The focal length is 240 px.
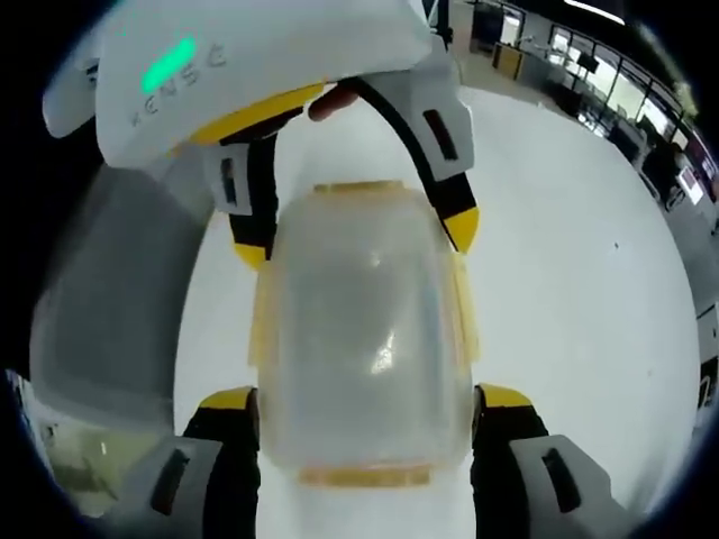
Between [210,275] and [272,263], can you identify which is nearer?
[272,263]

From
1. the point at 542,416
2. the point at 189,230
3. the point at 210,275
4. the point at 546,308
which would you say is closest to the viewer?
the point at 542,416

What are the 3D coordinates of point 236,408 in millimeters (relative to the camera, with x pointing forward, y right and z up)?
(75, -51, -53)

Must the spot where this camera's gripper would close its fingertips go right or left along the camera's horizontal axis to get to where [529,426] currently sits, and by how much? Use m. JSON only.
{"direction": "right", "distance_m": 0.048}

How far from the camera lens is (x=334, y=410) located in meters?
0.132

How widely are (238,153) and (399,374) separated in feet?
0.501

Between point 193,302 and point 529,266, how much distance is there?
356 millimetres

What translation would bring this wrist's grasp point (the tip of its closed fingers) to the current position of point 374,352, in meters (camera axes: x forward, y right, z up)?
(0.019, -0.004, 0.007)

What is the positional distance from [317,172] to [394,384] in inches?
9.92

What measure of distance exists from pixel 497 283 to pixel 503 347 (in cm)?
6.1

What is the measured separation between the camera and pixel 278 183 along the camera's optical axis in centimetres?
27.0

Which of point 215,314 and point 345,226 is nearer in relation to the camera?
point 345,226

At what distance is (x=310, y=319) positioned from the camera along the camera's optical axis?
0.155m

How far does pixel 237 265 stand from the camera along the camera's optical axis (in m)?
0.222

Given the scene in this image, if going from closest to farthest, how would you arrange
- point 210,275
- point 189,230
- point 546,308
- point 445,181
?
point 445,181 → point 546,308 → point 210,275 → point 189,230

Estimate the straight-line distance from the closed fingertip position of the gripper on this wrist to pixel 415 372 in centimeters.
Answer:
2.4

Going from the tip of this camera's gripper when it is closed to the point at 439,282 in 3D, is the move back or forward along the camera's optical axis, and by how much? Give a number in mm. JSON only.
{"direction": "forward", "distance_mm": 30}

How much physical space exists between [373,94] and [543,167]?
1.232 feet

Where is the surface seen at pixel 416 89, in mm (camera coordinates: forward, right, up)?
(65, 19, 68)

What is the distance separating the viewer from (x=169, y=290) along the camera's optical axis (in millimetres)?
213

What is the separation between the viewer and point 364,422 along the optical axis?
0.127m

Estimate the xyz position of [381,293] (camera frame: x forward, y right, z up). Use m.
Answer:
(0.161, 0.012, -0.012)

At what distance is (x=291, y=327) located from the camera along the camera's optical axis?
15.3cm

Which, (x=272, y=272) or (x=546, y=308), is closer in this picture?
(x=272, y=272)

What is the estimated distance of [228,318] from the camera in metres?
0.198

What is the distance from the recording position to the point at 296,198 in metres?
0.255

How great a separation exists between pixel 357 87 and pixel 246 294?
0.198m
